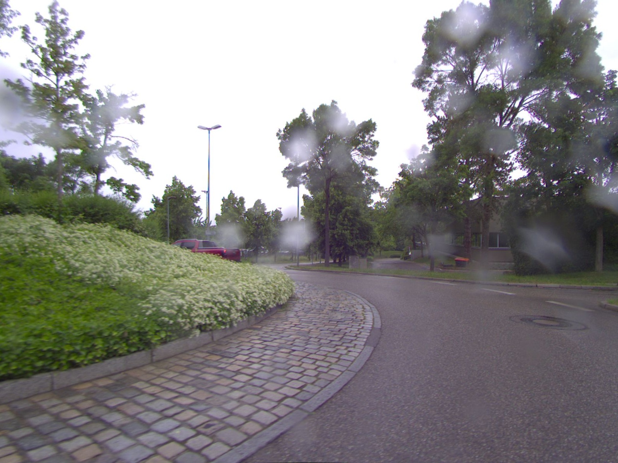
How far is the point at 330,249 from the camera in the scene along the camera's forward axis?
33479 mm

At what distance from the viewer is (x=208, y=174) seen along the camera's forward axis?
29.6m

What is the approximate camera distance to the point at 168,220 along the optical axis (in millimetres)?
35844

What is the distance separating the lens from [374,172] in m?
24.9

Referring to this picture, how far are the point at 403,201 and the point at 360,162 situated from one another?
4098 mm

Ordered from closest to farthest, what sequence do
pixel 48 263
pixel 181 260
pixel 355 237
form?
pixel 48 263 < pixel 181 260 < pixel 355 237

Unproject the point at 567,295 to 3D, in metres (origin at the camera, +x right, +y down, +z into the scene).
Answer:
(7.03, 1.67, 10.31)

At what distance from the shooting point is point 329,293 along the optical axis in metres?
9.16

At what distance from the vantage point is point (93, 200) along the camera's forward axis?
10536 mm

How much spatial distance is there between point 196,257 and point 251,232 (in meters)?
49.6

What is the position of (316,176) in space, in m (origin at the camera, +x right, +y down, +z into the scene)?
(0.48, -3.28, 23.33)

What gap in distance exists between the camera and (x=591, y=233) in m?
20.4

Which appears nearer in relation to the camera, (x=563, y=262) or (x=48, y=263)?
(x=48, y=263)

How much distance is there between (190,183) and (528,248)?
3066 centimetres

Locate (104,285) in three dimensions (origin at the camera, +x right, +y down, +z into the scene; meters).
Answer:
(-2.79, 0.71, 5.20)

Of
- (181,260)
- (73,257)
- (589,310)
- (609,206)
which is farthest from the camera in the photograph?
(609,206)

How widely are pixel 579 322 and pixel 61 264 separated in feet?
28.6

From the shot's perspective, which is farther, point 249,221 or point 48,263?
point 249,221

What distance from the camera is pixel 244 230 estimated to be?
162ft

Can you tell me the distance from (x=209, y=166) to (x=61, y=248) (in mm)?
24328

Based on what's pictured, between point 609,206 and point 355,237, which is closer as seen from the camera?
point 609,206

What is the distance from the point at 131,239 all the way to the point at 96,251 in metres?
2.01

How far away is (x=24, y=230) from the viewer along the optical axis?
6.49 metres
